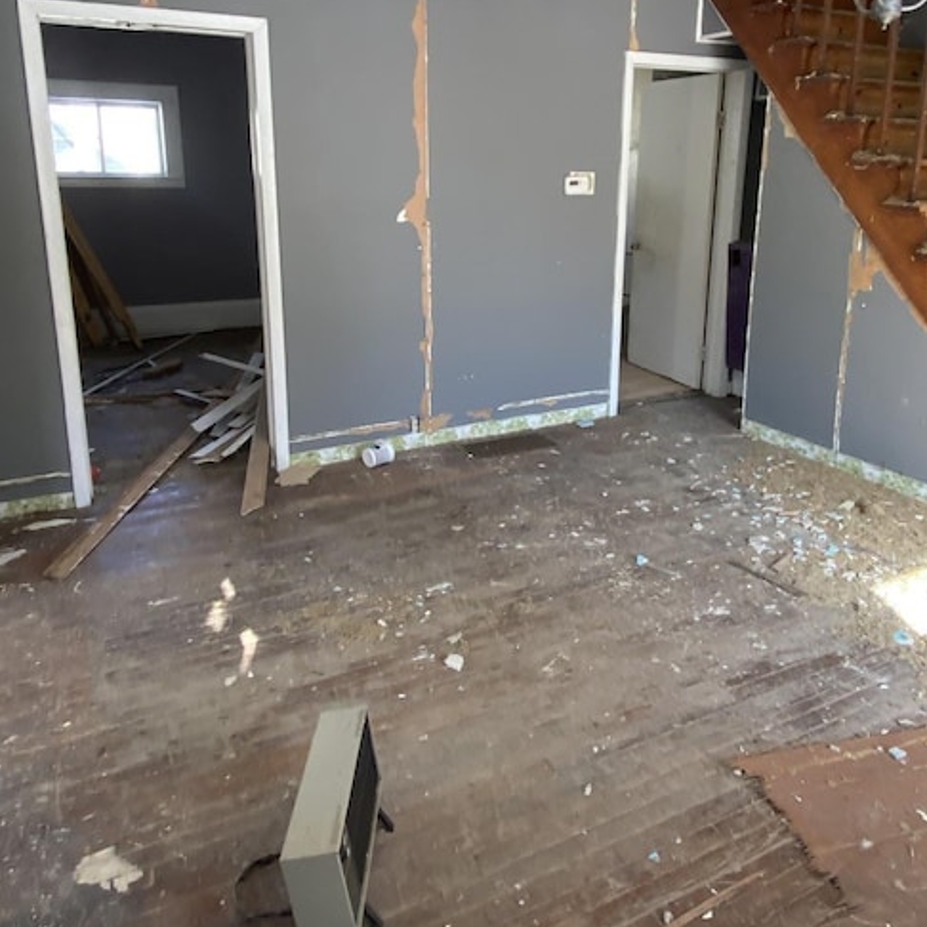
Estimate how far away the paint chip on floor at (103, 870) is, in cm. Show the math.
Endpoints: (78, 862), (143, 878)
Actual span ≈ 14.6 cm
Span in pixels = sqrt((143 - 78)^2 + (878 - 862)^2) = 67 px
Focal length ≈ 770 px
Distance = focal length * actual span / span in pixels = 770 * 14.6 / 67 = 167.8 cm
